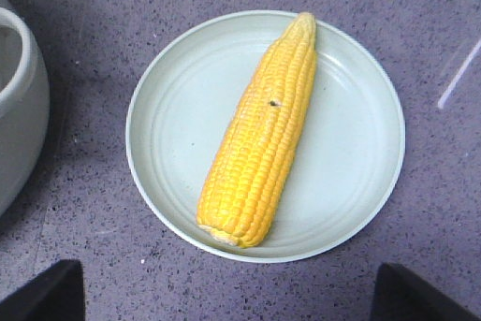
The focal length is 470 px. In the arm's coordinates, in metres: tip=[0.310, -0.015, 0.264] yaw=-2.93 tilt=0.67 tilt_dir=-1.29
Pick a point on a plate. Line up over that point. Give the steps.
Plate: at (342, 180)
Going straight down, the gripper lands at: (243, 314)
Gap right in the picture ≈ 0.070 m
Gap up in the picture ≈ 0.093 m
Picture right, in the arm's axes = (cos(yaw), sin(yaw)) = (cos(-2.93), sin(-2.93)) = (-0.978, -0.210)
Picture up, in the arm's axes = (-sin(yaw), cos(yaw)) = (0.210, -0.978)
Move = gap right * picture right + gap up * picture up = 0.070 * (-0.978, -0.210) + 0.093 * (0.210, -0.978) = (-0.049, -0.106) m
New position = tip + move = (0.310, -0.015) + (-0.049, -0.106) = (0.261, -0.121) m
Length of the move = sqrt((-0.049)^2 + (-0.106)^2) = 0.117 m
Lined up before the move (within 0.02 m)? 0.117 >= 0.02, so no
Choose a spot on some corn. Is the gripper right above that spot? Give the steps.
Corn: at (238, 203)
Going straight down, the gripper lands at: (243, 314)
Gap right in the picture ≈ -0.002 m
Gap up in the picture ≈ 0.065 m
Picture right, in the arm's axes = (cos(yaw), sin(yaw)) = (cos(-2.93), sin(-2.93)) = (-0.978, -0.210)
Picture up, in the arm's axes = (-sin(yaw), cos(yaw)) = (0.210, -0.978)
Move = gap right * picture right + gap up * picture up = -0.002 * (-0.978, -0.210) + 0.065 * (0.210, -0.978) = (0.016, -0.063) m
New position = tip + move = (0.310, -0.015) + (0.016, -0.063) = (0.326, -0.078) m
Length of the move = sqrt(0.016^2 + (-0.063)^2) = 0.065 m
Lined up (within 0.02 m)? 0.065 >= 0.02, so no
